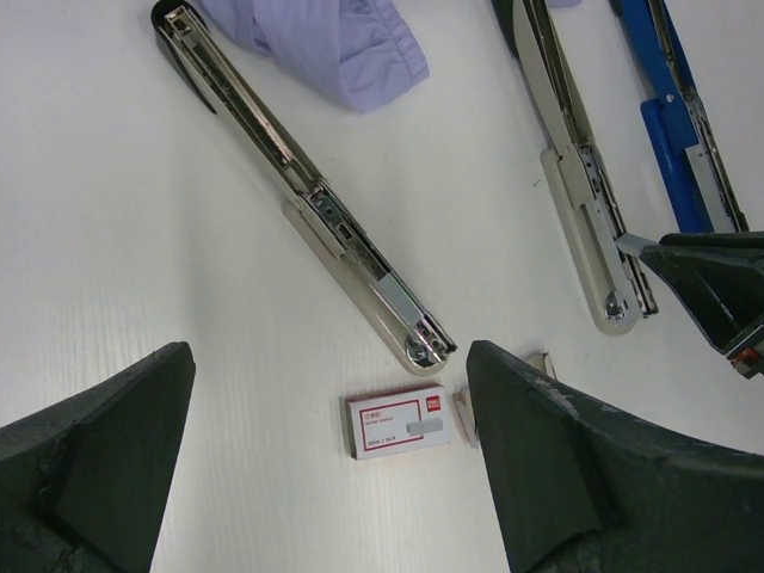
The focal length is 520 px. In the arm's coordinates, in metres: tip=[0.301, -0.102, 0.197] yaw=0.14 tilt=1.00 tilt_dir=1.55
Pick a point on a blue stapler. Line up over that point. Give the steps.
Blue stapler: at (691, 167)
Going straight down, the gripper lands at: (263, 344)
Error right in the image ≈ 0.335 m
Error up in the image ≈ 0.136 m
Image right, in the arm's axes = (cos(yaw), sin(yaw)) = (cos(0.14), sin(0.14)) = (0.990, 0.140)
Image up, in the arm's axes = (-sin(yaw), cos(yaw)) = (-0.140, 0.990)
Move = error right * image right + error up * image up = 0.335 * (0.990, 0.140) + 0.136 * (-0.140, 0.990) = (0.313, 0.182) m
New position = tip + move = (0.301, -0.102) + (0.313, 0.182) = (0.614, 0.080) m
Length of the move = sqrt(0.313^2 + 0.182^2) = 0.362 m
Lined up before the move (within 0.02 m)? 0.362 >= 0.02, so no
